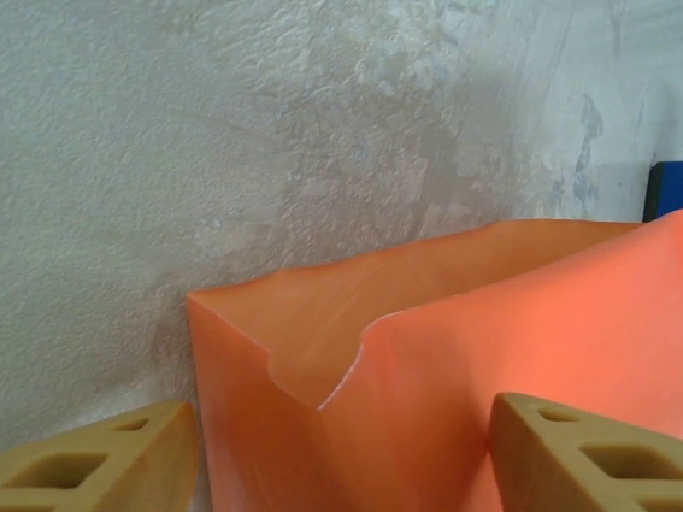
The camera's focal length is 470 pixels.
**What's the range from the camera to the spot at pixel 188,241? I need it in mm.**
Maybe 110 millimetres.

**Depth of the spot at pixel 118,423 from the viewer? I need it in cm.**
Somewhere near 8.0 centimetres.

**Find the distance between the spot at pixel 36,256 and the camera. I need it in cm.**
The depth is 9.0 centimetres.

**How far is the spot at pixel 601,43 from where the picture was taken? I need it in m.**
About 0.259 metres from the camera.

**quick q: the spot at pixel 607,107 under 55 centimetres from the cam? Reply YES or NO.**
YES.

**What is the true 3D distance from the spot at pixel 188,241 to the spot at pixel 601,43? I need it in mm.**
Best guess: 261 millimetres.

